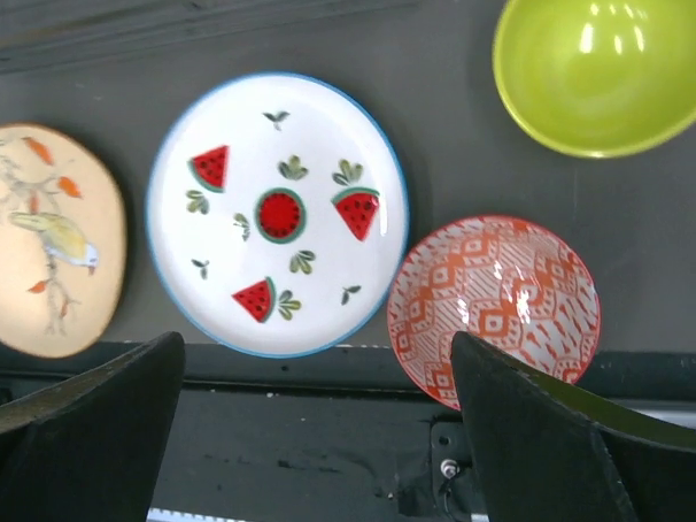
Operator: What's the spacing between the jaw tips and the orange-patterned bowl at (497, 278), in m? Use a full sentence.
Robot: The separation between the fingertips and the orange-patterned bowl at (497, 278) measures 0.190 m.
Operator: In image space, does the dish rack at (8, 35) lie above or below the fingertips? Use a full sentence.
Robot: In the picture, the dish rack at (8, 35) is above the fingertips.
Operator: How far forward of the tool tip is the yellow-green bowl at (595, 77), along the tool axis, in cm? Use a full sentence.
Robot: Counting only the direction the gripper points, the yellow-green bowl at (595, 77) is ahead of the jaw tips by 18.8 cm.
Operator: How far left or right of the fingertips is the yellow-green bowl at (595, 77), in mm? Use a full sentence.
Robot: For the fingers to line up with the yellow-green bowl at (595, 77), the hand should shift 167 mm to the right.
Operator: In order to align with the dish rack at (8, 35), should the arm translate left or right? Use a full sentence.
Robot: In the photo, the dish rack at (8, 35) is found to the left of the gripper.
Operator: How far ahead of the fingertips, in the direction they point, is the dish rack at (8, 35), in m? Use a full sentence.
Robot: Ignoring sideways offset, the dish rack at (8, 35) is ahead of the fingertips along the approach axis by 0.343 m.
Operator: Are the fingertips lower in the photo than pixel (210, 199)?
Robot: Yes.
